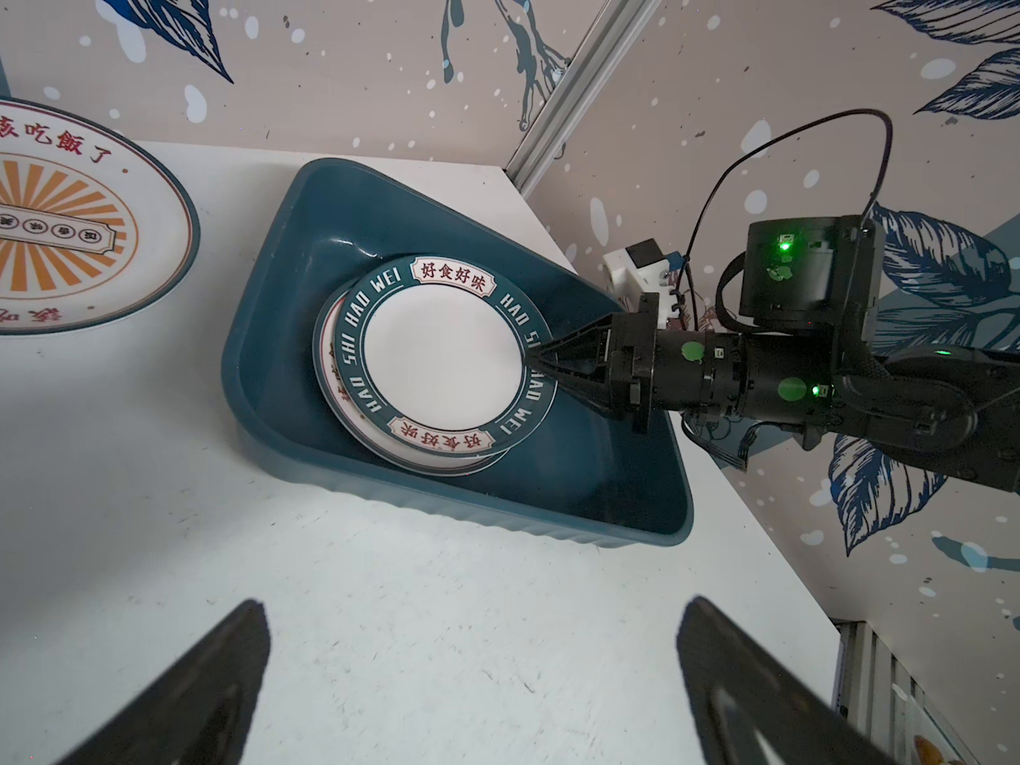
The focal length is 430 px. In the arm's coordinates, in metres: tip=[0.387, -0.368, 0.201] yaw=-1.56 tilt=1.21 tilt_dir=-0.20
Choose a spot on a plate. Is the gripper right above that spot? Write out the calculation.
Plate: at (34, 227)
Going straight down, the gripper lands at: (289, 699)
Gap right in the picture ≈ -0.209 m
Gap up in the picture ≈ 0.214 m
Picture right, in the arm's axes = (cos(yaw), sin(yaw)) = (cos(-1.56), sin(-1.56)) = (0.011, -1.000)
Picture up, in the arm's axes = (-sin(yaw), cos(yaw)) = (1.000, 0.011)
Move = gap right × picture right + gap up × picture up = -0.209 × (0.011, -1.000) + 0.214 × (1.000, 0.011) = (0.212, 0.211) m
New position = tip + move = (0.387, -0.368) + (0.212, 0.211) = (0.599, -0.157) m
Length of the move = √(0.212² + 0.211²) = 0.299 m
Lined up (within 0.02 m)? 0.299 ≥ 0.02, so no
